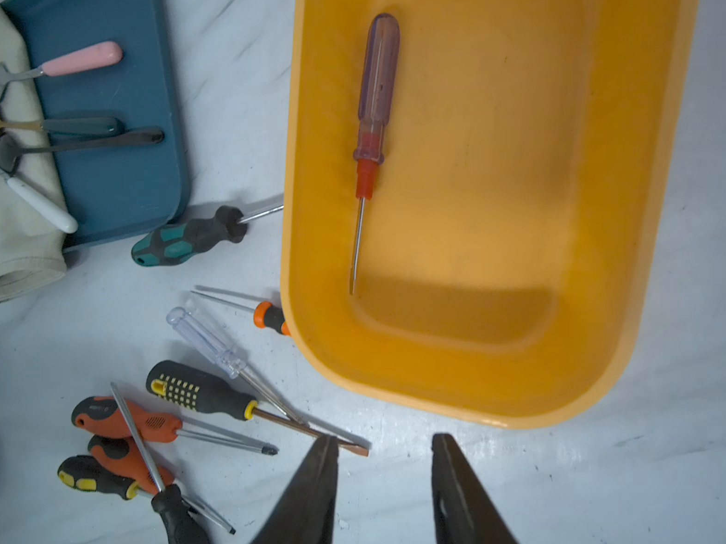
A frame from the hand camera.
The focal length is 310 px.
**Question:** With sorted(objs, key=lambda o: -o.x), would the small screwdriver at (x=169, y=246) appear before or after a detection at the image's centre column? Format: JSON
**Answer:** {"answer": "after"}

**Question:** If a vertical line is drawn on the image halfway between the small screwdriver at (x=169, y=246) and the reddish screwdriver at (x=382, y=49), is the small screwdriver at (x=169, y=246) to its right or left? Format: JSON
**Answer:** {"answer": "left"}

